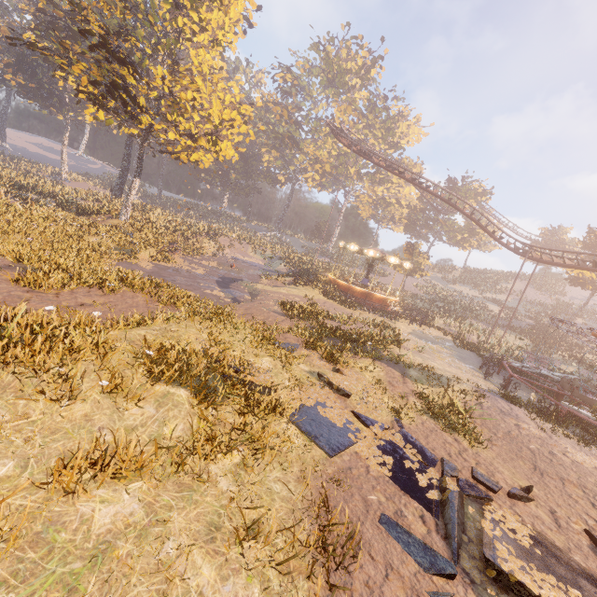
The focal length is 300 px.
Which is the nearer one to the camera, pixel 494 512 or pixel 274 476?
pixel 274 476

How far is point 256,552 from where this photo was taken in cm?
388

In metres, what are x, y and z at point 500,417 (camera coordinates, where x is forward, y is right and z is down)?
(10.64, 7.20, 4.24)

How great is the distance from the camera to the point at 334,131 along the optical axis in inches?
1512

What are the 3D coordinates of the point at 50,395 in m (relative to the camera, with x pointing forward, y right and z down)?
(4.86, -4.03, 1.57)

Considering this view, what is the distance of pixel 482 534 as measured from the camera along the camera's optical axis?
5.43 metres

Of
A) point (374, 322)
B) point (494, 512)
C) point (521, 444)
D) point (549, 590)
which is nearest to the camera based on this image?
point (549, 590)

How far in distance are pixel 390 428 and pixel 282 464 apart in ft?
12.6

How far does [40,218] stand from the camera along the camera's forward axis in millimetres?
18016

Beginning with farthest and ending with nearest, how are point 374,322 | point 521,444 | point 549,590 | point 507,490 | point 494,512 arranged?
point 374,322 > point 521,444 > point 507,490 > point 494,512 > point 549,590

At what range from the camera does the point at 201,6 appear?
768 inches

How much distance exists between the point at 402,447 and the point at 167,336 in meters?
6.53

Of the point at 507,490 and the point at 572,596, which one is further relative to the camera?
the point at 507,490

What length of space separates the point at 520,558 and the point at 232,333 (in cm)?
810

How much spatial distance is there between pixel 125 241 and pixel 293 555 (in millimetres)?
20403

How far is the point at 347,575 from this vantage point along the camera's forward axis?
3971 mm

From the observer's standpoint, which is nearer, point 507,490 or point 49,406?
point 49,406

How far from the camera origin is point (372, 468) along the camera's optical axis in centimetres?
618

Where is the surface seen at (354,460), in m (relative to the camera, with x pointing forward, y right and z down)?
(6.28, 1.17, 3.40)

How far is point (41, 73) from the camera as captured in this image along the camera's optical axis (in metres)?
42.6

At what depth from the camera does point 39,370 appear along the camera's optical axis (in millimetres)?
5121

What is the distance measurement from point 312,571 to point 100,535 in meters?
2.61

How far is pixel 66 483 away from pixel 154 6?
25.3 m
